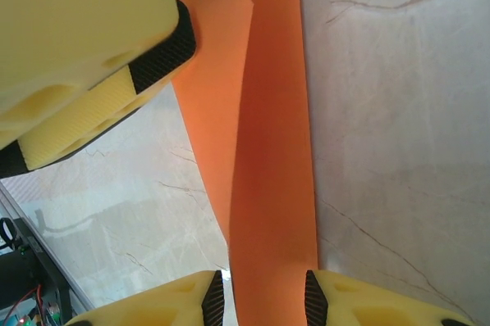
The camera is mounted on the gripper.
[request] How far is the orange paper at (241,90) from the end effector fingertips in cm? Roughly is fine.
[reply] It's 6 centimeters.
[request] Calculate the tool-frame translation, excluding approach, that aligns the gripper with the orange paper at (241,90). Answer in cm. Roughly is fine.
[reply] You'd move 1 centimeter left and 5 centimeters up.
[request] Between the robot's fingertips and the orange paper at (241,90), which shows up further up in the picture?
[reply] In the picture, the orange paper at (241,90) appears further up.
